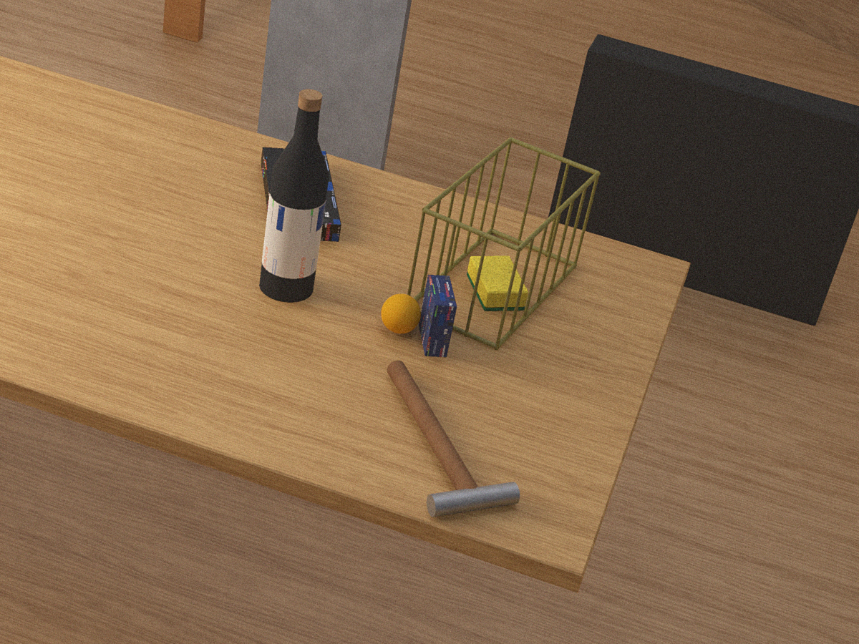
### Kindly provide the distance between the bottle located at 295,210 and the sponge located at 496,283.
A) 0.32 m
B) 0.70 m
A) 0.32 m

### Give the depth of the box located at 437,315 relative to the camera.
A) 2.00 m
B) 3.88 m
A) 2.00 m

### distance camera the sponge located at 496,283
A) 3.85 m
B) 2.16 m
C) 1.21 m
B) 2.16 m

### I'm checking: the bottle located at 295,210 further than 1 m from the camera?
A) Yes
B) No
A) Yes

